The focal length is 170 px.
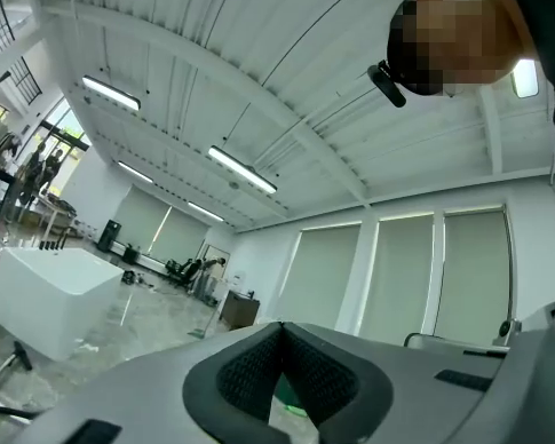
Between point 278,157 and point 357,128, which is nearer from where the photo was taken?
point 357,128

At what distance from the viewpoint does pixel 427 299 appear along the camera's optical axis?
4.766 feet

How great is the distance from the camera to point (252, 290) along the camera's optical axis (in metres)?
3.957

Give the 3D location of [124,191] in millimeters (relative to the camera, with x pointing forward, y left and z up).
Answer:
(4448, 4825, 1064)

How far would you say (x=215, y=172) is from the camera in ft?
10.644

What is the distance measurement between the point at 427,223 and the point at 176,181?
567.1 centimetres

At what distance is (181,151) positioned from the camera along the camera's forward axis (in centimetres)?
292.0

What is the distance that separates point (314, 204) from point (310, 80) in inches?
90.36

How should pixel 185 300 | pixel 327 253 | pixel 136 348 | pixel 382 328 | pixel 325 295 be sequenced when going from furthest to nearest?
pixel 185 300 → pixel 327 253 → pixel 325 295 → pixel 382 328 → pixel 136 348

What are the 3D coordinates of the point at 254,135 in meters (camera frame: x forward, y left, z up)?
(2.322, 0.320, 1.219)

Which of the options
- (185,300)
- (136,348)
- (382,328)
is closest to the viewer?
(136,348)

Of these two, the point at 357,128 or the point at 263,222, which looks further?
the point at 263,222

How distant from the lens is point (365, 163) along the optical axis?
81.14 inches

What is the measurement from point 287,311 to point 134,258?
525.4cm

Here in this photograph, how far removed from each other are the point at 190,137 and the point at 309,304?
354.2cm

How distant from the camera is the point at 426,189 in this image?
1774mm

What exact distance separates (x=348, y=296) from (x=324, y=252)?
1036mm

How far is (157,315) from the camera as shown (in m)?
2.296

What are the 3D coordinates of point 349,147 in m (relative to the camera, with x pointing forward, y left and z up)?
(1.958, -0.868, 0.927)

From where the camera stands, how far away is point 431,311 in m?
1.318

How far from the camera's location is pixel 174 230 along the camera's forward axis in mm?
5076

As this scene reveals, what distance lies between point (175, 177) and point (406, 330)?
230.89 inches

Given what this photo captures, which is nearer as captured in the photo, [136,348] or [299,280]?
[136,348]
